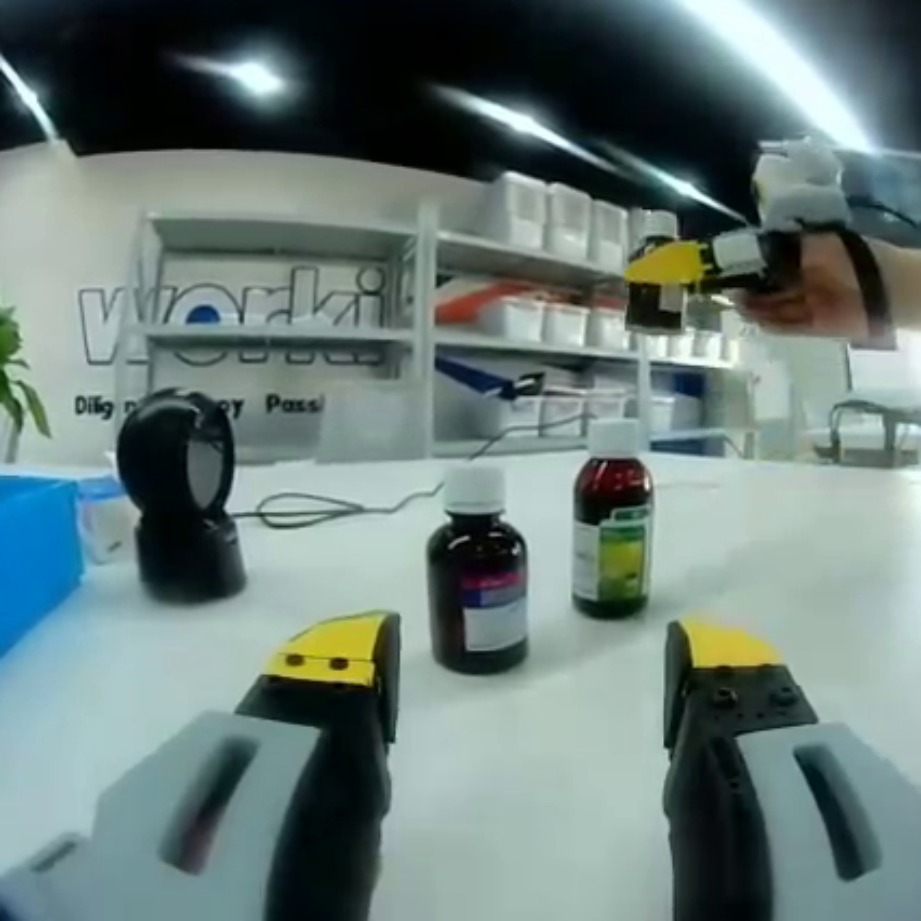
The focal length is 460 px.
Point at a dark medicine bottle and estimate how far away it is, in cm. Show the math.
Pixel: (476, 552)
Opposite edges: (429, 568), (526, 568)
Apparent size = 526 − 429 = 97 px
True size ≈ 4.3 cm
Depth = focal length × true size ÷ apparent size = 460 × 4.3 ÷ 97 = 20.4 cm
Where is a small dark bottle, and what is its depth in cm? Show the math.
Pixel: (612, 535)
Opposite edges: (574, 518), (651, 518)
Apparent size = 651 − 574 = 77 px
True size ≈ 4.5 cm
Depth = focal length × true size ÷ apparent size = 460 × 4.5 ÷ 77 = 26.9 cm
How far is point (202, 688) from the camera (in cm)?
14.7
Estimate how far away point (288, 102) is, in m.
1.79
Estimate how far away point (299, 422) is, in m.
2.16
